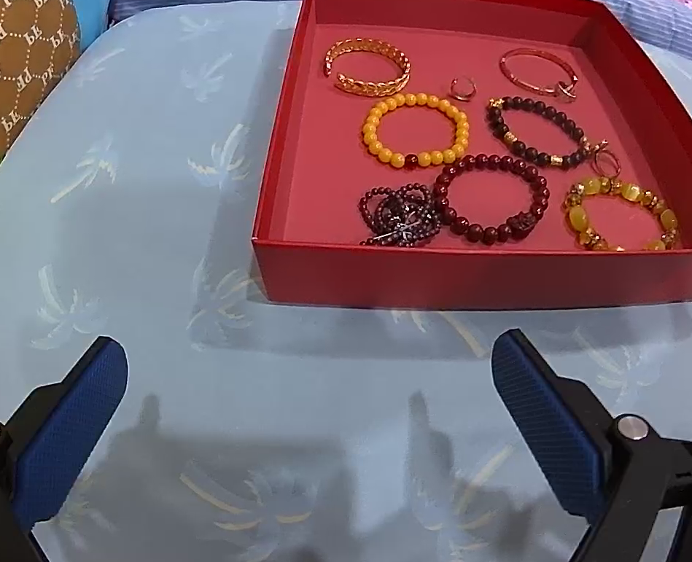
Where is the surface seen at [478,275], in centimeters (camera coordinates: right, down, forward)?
(5.1, -0.1, 16.6)

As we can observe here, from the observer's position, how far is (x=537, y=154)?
23.7 centimetres

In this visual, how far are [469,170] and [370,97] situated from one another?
0.081 metres

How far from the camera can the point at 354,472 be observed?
0.539 ft

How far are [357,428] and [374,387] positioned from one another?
1.9cm

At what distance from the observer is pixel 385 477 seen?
164 mm

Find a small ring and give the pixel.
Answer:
(462, 89)

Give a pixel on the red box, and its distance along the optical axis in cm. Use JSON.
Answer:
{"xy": [495, 275], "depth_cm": 16.5}

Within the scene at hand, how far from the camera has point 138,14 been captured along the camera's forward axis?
0.332 m

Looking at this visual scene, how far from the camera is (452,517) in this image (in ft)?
0.511

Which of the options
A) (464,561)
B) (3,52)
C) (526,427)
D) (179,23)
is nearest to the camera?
(526,427)

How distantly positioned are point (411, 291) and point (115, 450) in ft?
0.458

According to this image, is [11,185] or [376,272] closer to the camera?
[376,272]

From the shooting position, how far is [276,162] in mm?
188

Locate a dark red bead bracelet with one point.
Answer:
(491,200)

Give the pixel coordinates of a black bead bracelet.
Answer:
[542,130]

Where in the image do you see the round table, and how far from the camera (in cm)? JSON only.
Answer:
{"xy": [160, 205], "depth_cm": 22.1}

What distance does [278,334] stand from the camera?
19.1cm

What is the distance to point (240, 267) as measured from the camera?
8.08 inches

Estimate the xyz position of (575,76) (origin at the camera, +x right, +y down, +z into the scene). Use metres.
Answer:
(0.177, -0.144, 0.280)

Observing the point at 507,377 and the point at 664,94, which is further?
the point at 664,94

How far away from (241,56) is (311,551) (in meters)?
0.306

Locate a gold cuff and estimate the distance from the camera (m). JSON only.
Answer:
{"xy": [369, 67], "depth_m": 0.279}
